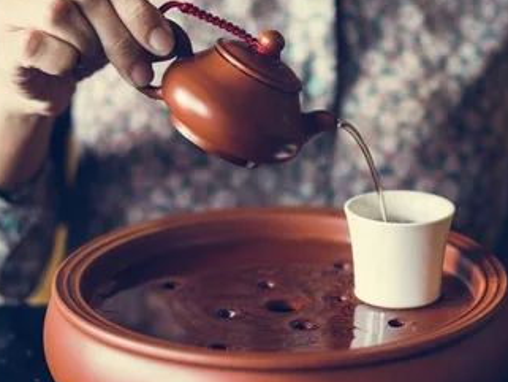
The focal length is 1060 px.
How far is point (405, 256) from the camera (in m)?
0.607
